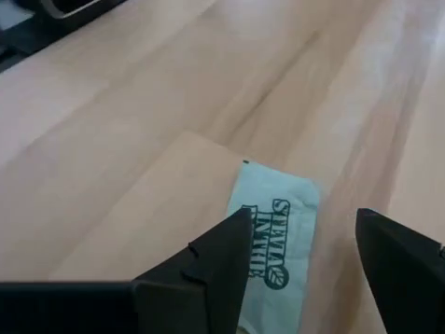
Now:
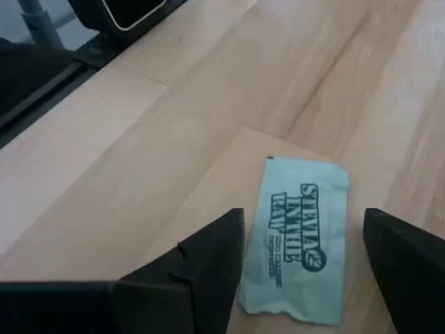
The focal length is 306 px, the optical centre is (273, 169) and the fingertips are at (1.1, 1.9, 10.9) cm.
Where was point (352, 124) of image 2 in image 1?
[295, 134]
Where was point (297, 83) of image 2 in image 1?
[243, 91]
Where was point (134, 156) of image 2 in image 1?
[60, 153]
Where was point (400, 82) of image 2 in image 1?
[344, 97]
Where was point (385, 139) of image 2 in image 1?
[326, 150]
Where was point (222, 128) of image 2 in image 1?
[161, 131]
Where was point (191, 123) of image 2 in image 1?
[127, 124]
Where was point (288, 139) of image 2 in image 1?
[230, 147]
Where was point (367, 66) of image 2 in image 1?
[314, 81]
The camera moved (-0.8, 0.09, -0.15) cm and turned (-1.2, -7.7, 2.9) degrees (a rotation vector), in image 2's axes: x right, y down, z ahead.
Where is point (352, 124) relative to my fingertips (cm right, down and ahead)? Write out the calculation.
Match in image 1: (295, 134)
Lens distortion: small
Corrected for the turn = (295, 134) rotated by (1.2, 7.7, -2.9) degrees = (335, 125)
Parallax in x = 335 - 352 = -17 px
Pixels from centre = 335 - 273 = 62 px
Depth = (focal length · move right - pixels from centre · move ahead) / parallax = (306 · (-0.8) - 62 · (-0.15)) / (-17) = (-244.8 - (-9.3)) / (-17) = -235.5 / (-17) = 13.9 cm
Right of the camera = (x - centre x) · depth / focal length = (352 - 273) · 13.9 / 306 = 3.6 cm
Down from the camera = (y - centre y) · depth / focal length = (124 - 169) · 13.9 / 306 = -2.0 cm
Offset = (right, down, depth) - fingertips = (3.6, -2.0, 13.9) - (1.1, 1.9, 10.9) = (2.5, -3.9, 3.0) cm
Between the fingers? no
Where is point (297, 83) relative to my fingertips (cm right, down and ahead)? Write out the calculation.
Match in image 1: (243, 91)
Lens distortion: small
Corrected for the turn = (243, 91) rotated by (1.2, 7.7, -2.9) degrees = (280, 85)
Parallax in x = 280 - 297 = -17 px
Pixels from centre = 280 - 273 = 7 px
Depth = (focal length · move right - pixels from centre · move ahead) / parallax = (306 · (-0.8) - 7 · (-0.15)) / (-17) = (-244.8 - (-1.05)) / (-17) = -243.75 / (-17) = 14.3 cm
Right of the camera = (x - centre x) · depth / focal length = (297 - 273) · 14.3 / 306 = 1.1 cm
Down from the camera = (y - centre y) · depth / focal length = (83 - 169) · 14.3 / 306 = -4.0 cm
Offset = (right, down, depth) - fingertips = (1.1, -4.0, 14.3) - (1.1, 1.9, 10.9) = (0.0, -5.9, 3.4) cm
Between the fingers? no
